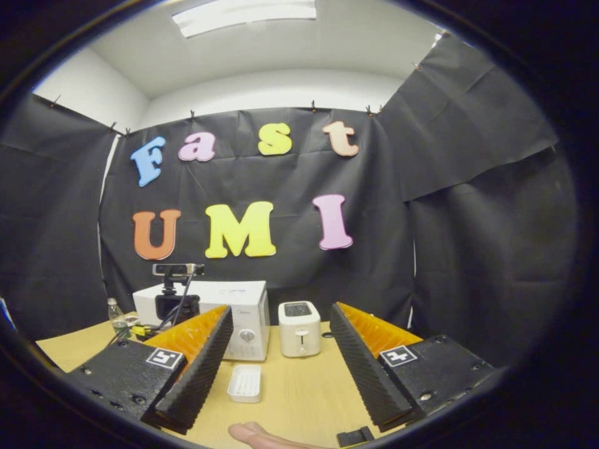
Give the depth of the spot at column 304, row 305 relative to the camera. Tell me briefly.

Roughly 27.5 inches from the viewpoint.

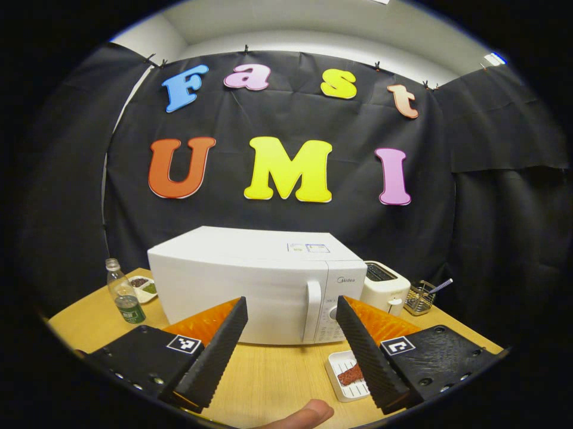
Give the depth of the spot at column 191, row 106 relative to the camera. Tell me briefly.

Roughly 26.1 inches from the viewpoint.

